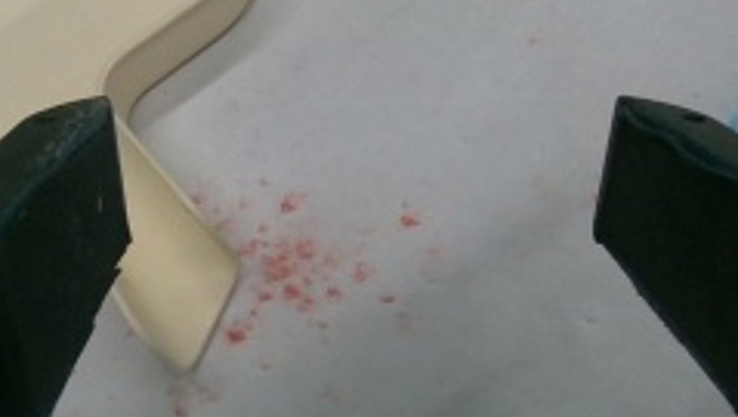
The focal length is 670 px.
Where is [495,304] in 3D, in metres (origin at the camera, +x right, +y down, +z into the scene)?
(0.029, 0.022, 0.156)

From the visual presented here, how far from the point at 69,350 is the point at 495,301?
0.322 ft

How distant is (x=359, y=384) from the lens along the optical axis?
15.2 centimetres

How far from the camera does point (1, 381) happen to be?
0.245 ft

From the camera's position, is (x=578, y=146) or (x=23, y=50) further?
(x=23, y=50)

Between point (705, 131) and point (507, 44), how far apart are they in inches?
4.19

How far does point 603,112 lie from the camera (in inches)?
6.94

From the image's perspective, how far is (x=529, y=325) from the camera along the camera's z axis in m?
0.153

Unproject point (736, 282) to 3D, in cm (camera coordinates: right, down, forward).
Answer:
(4.3, 0.9, 8.2)

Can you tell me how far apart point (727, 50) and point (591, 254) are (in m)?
0.070

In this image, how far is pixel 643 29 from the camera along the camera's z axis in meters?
0.187

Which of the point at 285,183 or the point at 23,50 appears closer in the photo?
the point at 285,183

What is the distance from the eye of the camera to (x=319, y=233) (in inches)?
6.78

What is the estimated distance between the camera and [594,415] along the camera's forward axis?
14.2cm

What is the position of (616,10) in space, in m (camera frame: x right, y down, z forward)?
(0.069, -0.056, 0.191)

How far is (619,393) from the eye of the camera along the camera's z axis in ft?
0.470

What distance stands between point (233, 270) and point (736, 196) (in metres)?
0.120

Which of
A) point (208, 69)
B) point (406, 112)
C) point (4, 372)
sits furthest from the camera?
point (208, 69)

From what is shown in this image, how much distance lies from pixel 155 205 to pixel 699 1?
0.526ft

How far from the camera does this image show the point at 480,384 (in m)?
0.148

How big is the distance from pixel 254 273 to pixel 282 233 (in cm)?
1.3

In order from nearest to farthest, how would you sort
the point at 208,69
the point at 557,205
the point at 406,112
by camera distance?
the point at 557,205 → the point at 406,112 → the point at 208,69

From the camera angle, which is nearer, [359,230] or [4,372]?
[4,372]
